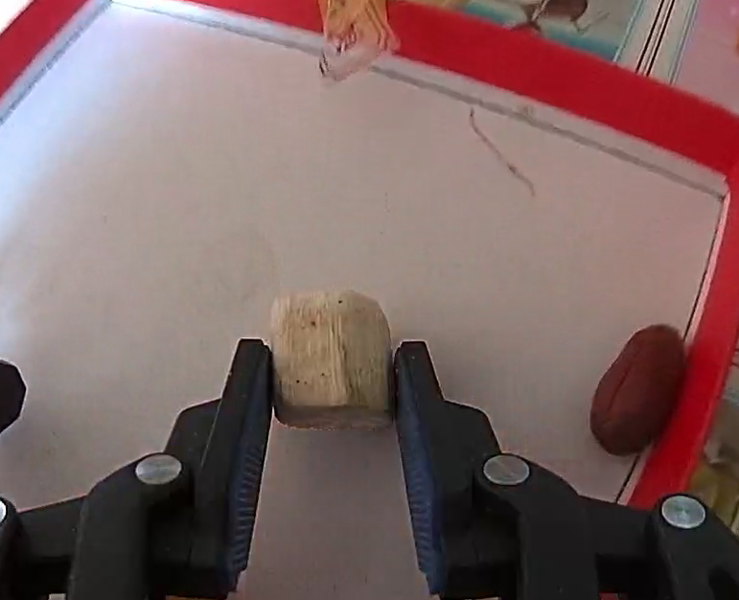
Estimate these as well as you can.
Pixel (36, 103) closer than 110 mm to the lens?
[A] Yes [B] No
B
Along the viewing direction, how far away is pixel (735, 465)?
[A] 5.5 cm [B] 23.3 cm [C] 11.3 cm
C
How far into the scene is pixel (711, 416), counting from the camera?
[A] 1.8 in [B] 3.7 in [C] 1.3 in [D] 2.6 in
B
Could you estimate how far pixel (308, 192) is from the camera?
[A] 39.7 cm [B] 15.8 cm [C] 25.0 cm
B
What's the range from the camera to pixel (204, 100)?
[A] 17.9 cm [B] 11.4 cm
A
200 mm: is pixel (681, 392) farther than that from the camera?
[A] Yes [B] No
B
